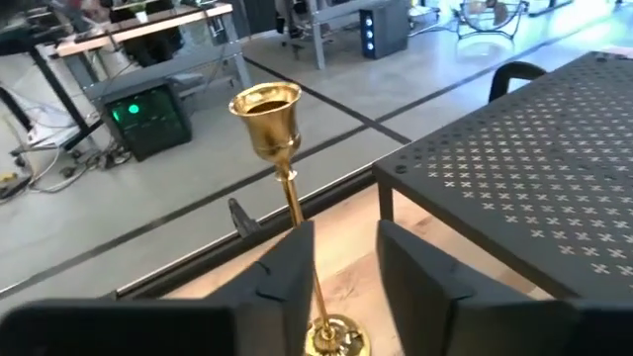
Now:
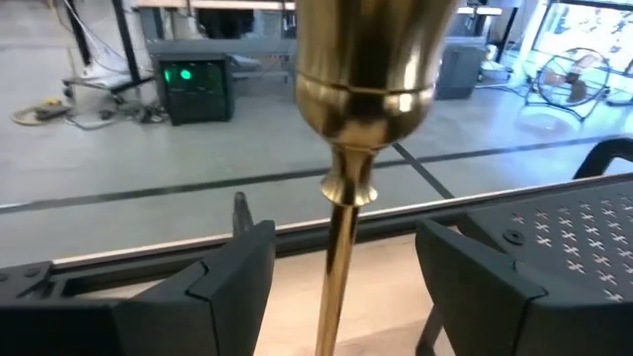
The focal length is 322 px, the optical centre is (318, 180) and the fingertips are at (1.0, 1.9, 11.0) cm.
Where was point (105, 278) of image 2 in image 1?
[152, 291]
